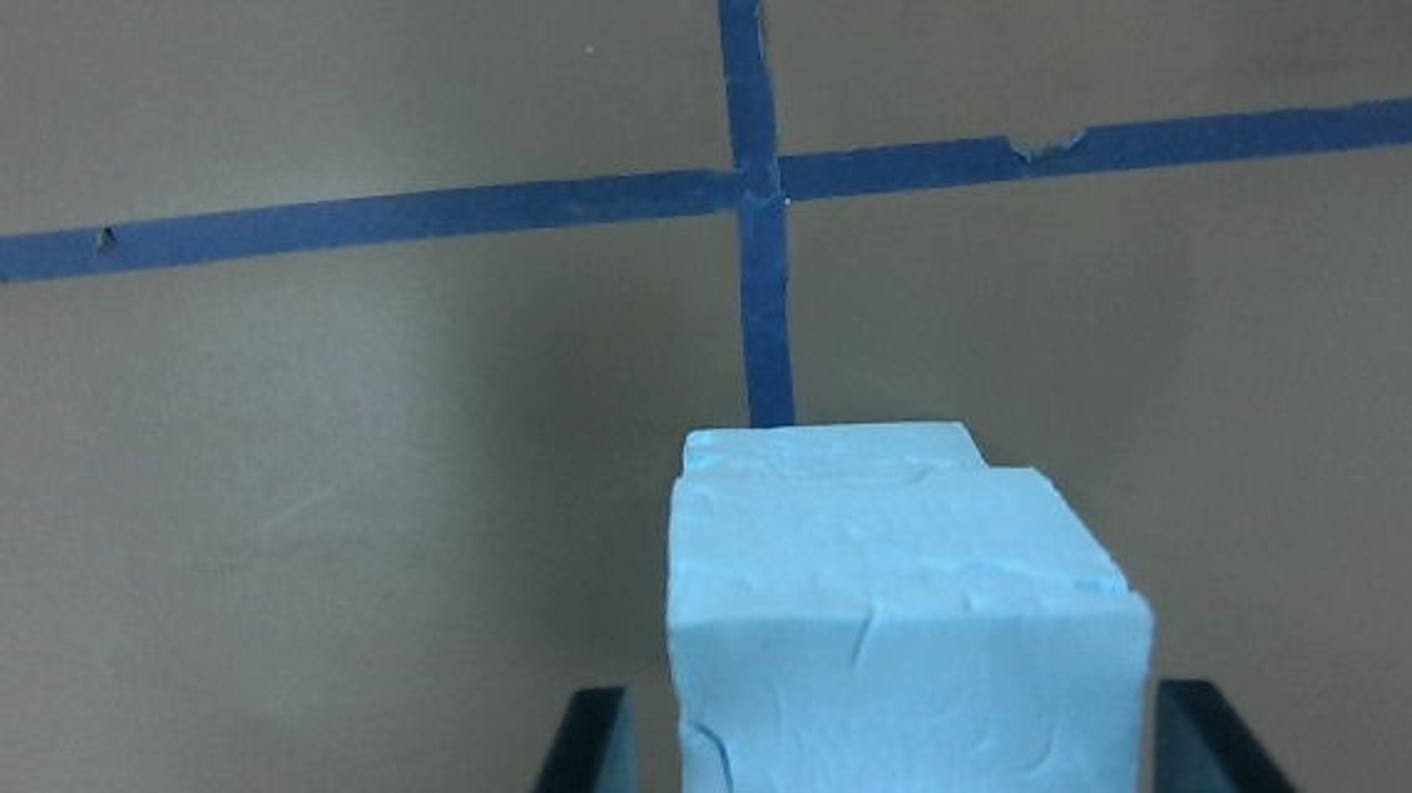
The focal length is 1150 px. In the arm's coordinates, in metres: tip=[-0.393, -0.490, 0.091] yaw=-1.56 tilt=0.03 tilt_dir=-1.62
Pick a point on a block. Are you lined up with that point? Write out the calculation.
Block: at (910, 645)
Where the gripper would land: (888, 733)
Error right in the picture ≈ 0.001 m
Error up in the picture ≈ 0.019 m
Picture right, in the arm's axes = (cos(yaw), sin(yaw)) = (cos(-1.56), sin(-1.56)) = (0.011, -1.000)
Picture up, in the arm's axes = (-sin(yaw), cos(yaw)) = (1.000, 0.011)
Move = error right × picture right + error up × picture up = 0.001 × (0.011, -1.000) + 0.019 × (1.000, 0.011) = (0.019, -0.001) m
Target = tip + move = (-0.393, -0.490) + (0.019, -0.001) = (-0.374, -0.491) m
Length of the move = √(0.019² + (-0.001)²) = 0.019 m
Lined up (within 0.02 m)? 0.019 < 0.02, so yes
